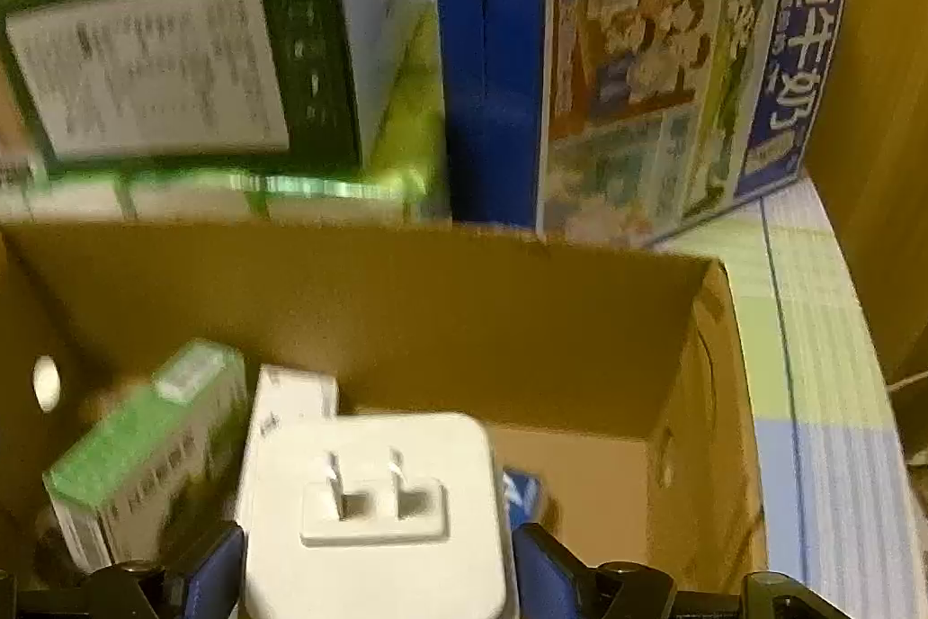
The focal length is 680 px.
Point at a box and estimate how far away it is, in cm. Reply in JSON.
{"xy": [638, 38], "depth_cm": 28.7}
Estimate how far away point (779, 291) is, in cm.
38.5
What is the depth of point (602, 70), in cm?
29.3
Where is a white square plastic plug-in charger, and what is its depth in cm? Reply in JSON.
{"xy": [378, 553], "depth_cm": 12.2}
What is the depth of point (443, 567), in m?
0.12
